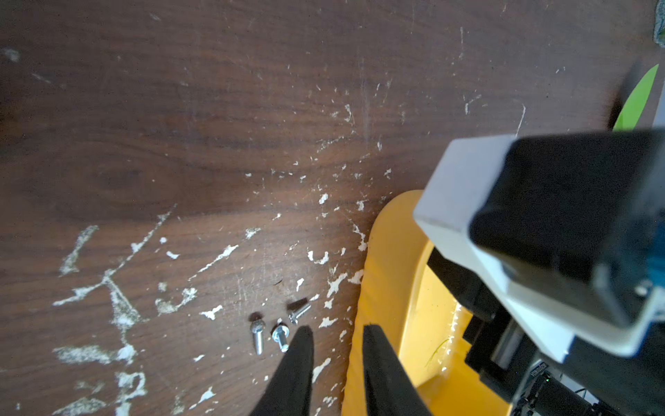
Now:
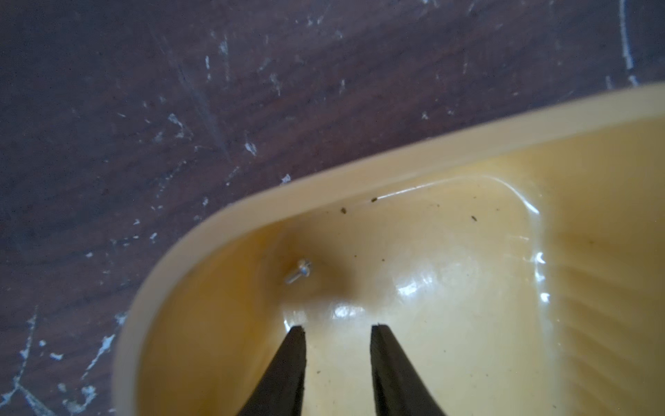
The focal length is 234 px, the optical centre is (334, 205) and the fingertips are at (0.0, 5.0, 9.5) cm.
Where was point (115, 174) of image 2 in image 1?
[296, 124]
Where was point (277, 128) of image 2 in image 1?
[395, 141]
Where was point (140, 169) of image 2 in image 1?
[315, 129]
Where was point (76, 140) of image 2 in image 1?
[280, 88]
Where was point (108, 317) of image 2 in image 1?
[240, 229]
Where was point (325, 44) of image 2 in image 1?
[429, 110]
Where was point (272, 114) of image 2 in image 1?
[395, 132]
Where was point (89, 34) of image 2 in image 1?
[322, 27]
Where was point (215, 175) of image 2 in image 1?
[356, 153]
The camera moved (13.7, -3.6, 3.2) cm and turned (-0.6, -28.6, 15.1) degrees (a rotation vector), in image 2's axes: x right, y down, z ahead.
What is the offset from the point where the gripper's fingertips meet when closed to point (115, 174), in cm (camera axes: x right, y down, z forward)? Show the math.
In image 1: (296, 124)
Lens distortion: small
Corrected for the turn = (296, 124) rotated by (0.6, 28.6, -15.1) degrees = (393, 117)
Shift in x = 393 - 115 = 278 px
Pixels from centre = 393 - 334 = 59 px
Depth = (focal length · move right - pixels from centre · move ahead) / shift = (234 · 13.7 - 59 · 3.2) / 278 = (3205.8 - 188.8) / 278 = 3017 / 278 = 10.9 cm
Right of the camera = (x - centre x) · depth / focal length = (115 - 334) · 10.9 / 234 = -10.2 cm
Down from the camera = (y - centre y) · depth / focal length = (174 - 205) · 10.9 / 234 = -1.4 cm
From the fingertips = (right, down, depth) - fingertips = (-10.2, -1.4, 10.9) - (0.0, 5.0, 9.5) = (-10.2, -6.4, 1.4) cm
Between the fingers? no
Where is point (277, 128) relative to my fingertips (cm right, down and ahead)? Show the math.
In image 1: (395, 141)
Lens distortion: small
Corrected for the turn = (395, 141) rotated by (0.6, 28.6, -15.1) degrees = (523, 83)
Shift in x = 523 - 277 = 246 px
Pixels from centre = 523 - 334 = 189 px
Depth = (focal length · move right - pixels from centre · move ahead) / shift = (234 · 13.7 - 189 · 3.2) / 246 = (3205.8 - 604.8) / 246 = 2601 / 246 = 10.6 cm
Right of the camera ≈ -2.6 cm
Down from the camera ≈ -3.3 cm
From the fingertips = (right, down, depth) - fingertips = (-2.6, -3.3, 10.6) - (0.0, 5.0, 9.5) = (-2.6, -8.3, 1.1) cm
Between the fingers? no
